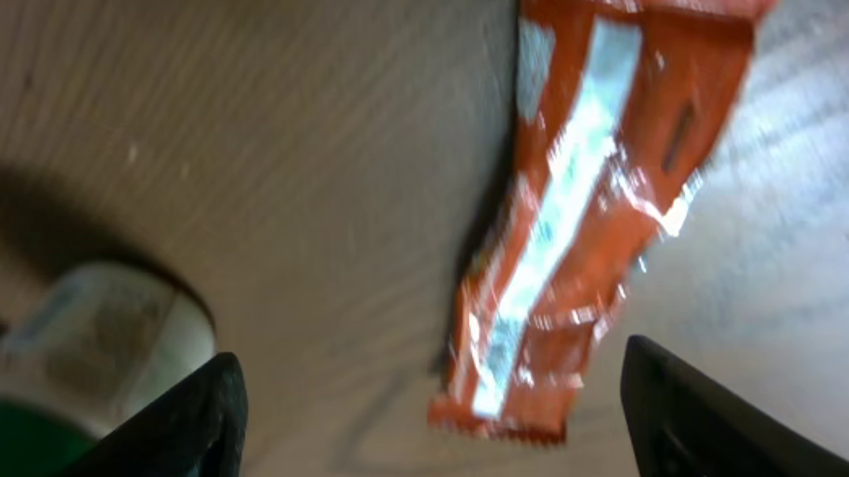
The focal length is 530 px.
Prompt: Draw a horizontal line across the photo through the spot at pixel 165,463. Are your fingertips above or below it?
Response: above

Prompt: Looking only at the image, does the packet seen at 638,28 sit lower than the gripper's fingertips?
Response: no

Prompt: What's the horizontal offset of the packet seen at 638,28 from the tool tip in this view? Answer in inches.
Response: right by 1.7 inches

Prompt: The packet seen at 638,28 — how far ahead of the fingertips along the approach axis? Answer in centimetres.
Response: 3.7 centimetres

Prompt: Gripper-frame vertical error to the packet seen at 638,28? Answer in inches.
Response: up by 2.3 inches

